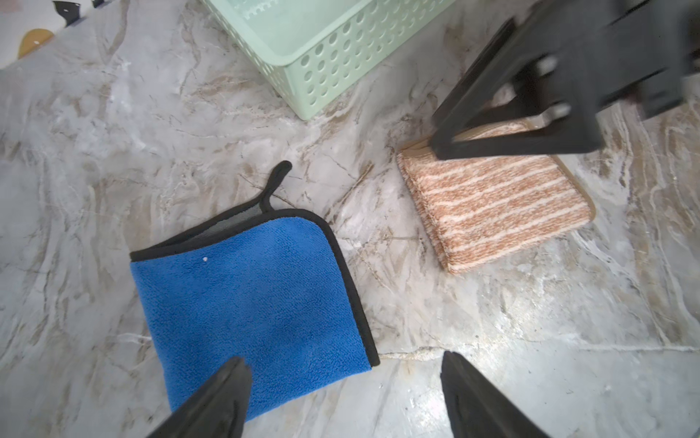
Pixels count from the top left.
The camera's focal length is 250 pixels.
<question>Which is closer, the blue cloth at (257, 304) or the mint basket at (340, 56), to the gripper fingertips?</question>
<answer>The closer one is the blue cloth.</answer>
